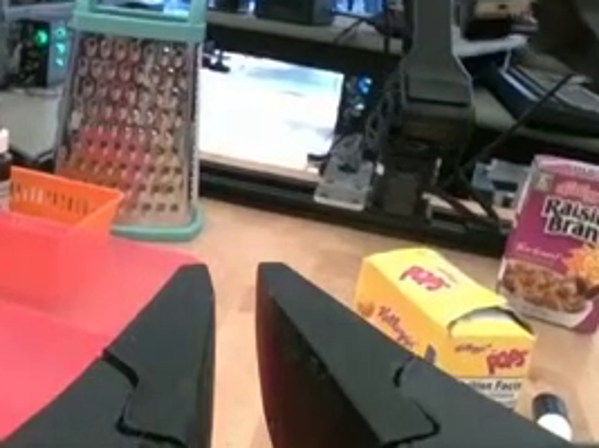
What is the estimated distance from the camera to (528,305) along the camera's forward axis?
2.042ft

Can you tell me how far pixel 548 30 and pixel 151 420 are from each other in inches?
17.05

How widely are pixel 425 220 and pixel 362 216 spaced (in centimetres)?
6.1

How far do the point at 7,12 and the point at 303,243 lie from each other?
3.976 metres

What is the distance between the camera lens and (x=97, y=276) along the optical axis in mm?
475

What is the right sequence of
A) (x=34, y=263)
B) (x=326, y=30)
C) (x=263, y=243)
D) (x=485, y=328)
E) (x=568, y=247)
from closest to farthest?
(x=485, y=328) < (x=34, y=263) < (x=568, y=247) < (x=263, y=243) < (x=326, y=30)

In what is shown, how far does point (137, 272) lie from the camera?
1.536 feet

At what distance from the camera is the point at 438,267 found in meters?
0.340

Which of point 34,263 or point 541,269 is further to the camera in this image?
point 541,269

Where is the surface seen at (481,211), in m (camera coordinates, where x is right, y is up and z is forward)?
(0.184, 0.015, 0.805)

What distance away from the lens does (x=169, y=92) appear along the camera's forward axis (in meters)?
0.618

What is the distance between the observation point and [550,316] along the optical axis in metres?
0.616

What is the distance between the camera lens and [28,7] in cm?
412.8

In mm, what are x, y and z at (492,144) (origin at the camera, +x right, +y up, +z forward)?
(251, 109, 1028)

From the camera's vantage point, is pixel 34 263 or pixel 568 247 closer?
pixel 34 263

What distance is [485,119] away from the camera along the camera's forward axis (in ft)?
3.531

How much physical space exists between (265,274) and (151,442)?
0.047 m

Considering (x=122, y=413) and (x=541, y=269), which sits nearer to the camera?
(x=122, y=413)

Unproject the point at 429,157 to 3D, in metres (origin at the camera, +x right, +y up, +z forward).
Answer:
(0.124, 0.066, 0.748)

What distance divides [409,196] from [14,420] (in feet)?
1.702

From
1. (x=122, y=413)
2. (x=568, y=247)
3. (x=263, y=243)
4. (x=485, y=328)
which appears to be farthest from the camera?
(x=263, y=243)

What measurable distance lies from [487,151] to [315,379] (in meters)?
0.989

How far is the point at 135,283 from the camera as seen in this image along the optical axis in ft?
1.544
